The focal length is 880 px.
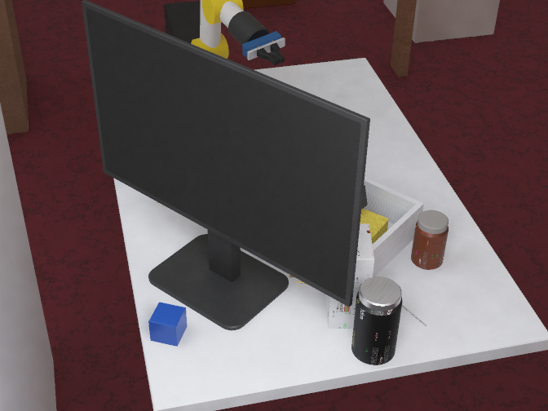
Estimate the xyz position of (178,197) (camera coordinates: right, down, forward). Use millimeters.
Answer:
(-170, -14, 1560)

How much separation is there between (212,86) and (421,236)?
0.502 m

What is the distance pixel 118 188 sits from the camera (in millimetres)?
1833

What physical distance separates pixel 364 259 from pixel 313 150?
0.242 m

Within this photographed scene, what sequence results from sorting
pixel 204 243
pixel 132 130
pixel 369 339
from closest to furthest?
pixel 369 339 → pixel 132 130 → pixel 204 243

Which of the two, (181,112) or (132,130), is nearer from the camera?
(181,112)

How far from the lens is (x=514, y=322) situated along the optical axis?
5.075 ft

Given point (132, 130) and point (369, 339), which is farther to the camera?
point (132, 130)

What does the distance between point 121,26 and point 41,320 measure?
1.284 meters

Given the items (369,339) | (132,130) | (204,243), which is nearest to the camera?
(369,339)

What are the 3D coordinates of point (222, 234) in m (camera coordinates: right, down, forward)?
(-0.090, 0.050, 1.530)

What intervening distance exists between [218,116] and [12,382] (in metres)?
0.647

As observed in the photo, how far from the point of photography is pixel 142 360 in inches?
106.78

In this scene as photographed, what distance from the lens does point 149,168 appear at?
61.92 inches

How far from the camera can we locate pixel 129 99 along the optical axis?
1510mm

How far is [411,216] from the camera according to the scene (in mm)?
1662

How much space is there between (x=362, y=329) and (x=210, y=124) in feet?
1.340

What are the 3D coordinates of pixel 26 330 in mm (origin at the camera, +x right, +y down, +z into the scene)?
(-562, 284, 1997)

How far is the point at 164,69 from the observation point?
141.0 cm

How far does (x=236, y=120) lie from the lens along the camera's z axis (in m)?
1.357

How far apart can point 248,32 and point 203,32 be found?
0.250m

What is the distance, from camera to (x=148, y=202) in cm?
179.8
